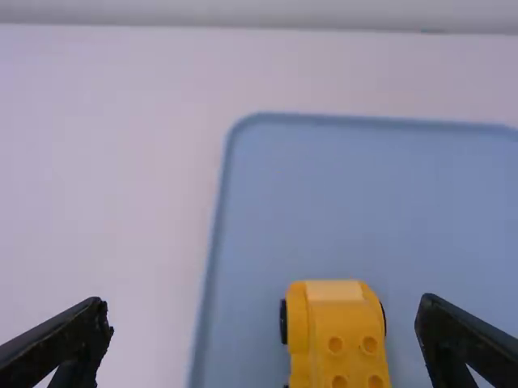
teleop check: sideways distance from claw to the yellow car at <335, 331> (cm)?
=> Right 3.6 cm.
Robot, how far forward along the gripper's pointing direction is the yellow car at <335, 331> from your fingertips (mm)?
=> About 41 mm.
